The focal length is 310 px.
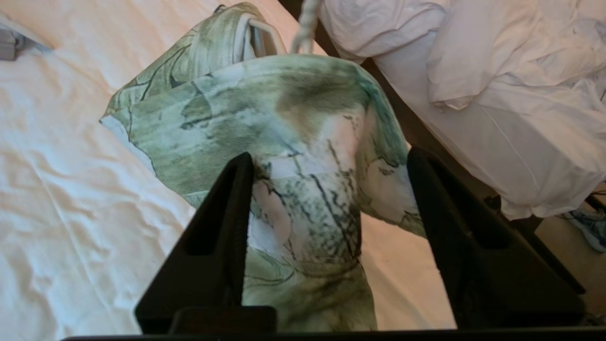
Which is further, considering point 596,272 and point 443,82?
point 596,272

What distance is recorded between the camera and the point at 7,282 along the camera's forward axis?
34.2 centimetres

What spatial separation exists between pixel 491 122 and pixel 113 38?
3.260 ft

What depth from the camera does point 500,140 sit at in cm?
91.8

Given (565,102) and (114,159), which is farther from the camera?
(565,102)

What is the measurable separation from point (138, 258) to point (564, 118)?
108.9 cm

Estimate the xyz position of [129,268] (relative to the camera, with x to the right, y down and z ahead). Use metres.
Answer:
(-0.219, 0.122, 0.381)

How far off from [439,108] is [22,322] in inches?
42.29

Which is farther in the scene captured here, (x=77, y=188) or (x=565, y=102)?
(x=565, y=102)

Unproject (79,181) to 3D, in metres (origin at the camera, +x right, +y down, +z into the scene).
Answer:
(-0.314, 0.013, 0.423)

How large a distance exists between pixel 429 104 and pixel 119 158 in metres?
0.919

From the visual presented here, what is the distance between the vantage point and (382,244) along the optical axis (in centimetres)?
47.0

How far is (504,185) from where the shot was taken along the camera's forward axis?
0.986 meters

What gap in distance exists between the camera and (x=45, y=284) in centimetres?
35.0

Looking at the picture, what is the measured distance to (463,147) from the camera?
39.60 inches

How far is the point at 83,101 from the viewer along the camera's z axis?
1.607 ft

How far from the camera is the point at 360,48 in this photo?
0.916 meters

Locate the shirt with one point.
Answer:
(303,142)
